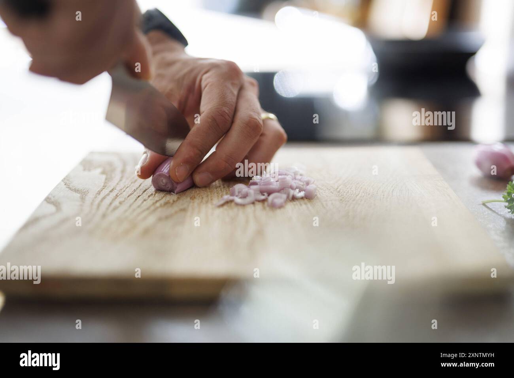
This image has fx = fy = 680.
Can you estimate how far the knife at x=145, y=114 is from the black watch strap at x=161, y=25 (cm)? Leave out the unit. 15.3
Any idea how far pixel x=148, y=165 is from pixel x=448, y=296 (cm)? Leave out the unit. 22.0
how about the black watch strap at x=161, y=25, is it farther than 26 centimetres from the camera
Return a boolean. True
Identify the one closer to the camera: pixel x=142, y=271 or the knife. pixel x=142, y=271
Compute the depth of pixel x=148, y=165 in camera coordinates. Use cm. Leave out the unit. 47.3
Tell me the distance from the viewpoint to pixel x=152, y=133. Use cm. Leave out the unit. 46.1
